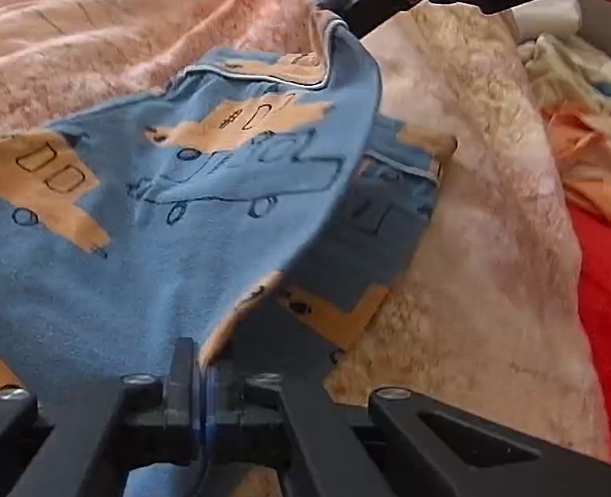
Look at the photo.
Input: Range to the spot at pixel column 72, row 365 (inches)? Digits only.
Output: 6.5
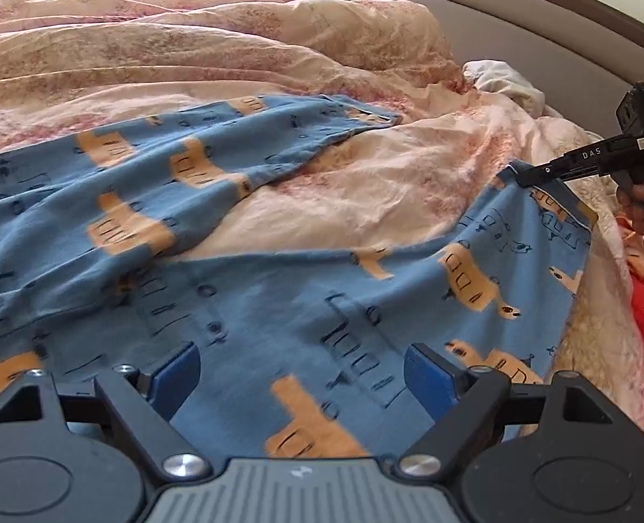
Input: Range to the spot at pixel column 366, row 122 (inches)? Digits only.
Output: 18.5
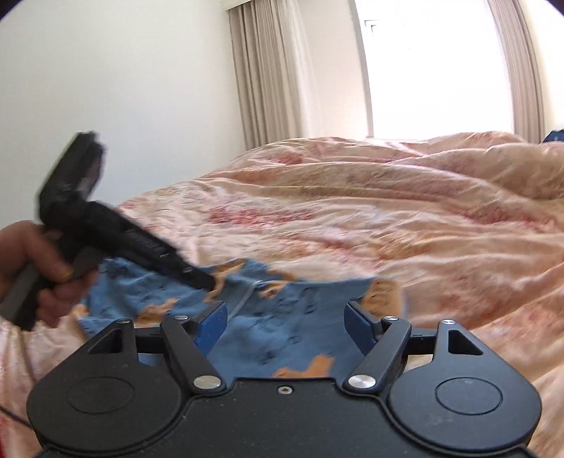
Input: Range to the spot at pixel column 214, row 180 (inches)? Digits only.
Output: 35.2
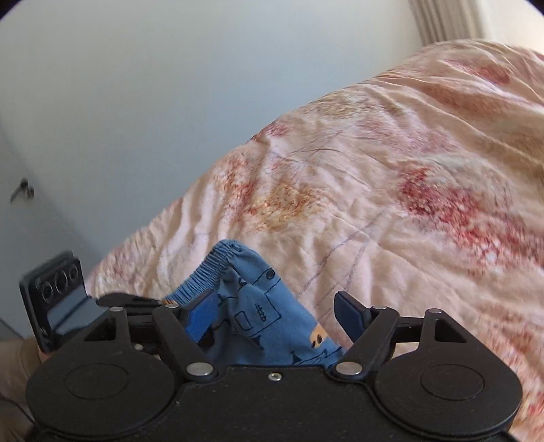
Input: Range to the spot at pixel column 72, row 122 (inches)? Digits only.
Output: 35.8
